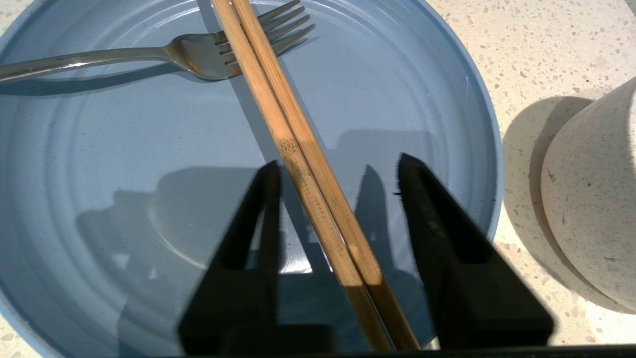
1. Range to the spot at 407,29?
about 167mm
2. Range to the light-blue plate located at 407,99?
about 170mm
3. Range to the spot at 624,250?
about 126mm
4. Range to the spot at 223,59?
about 159mm
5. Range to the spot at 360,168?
about 159mm
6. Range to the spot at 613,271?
about 136mm
